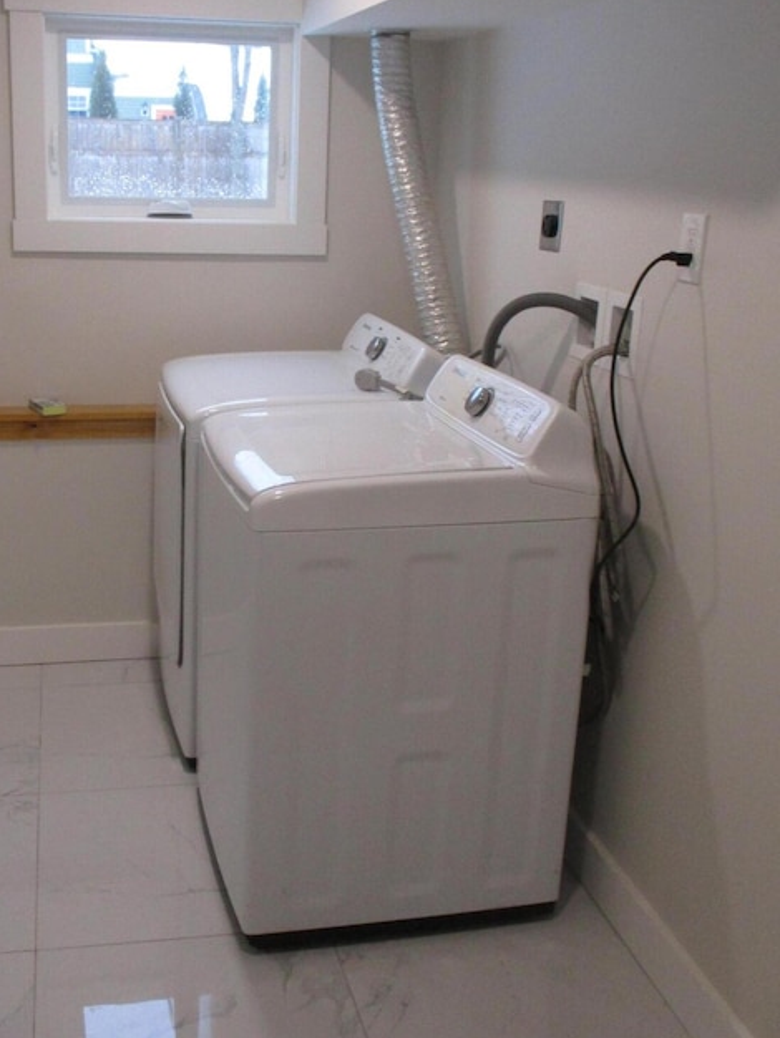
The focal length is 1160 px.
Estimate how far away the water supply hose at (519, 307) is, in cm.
244.1
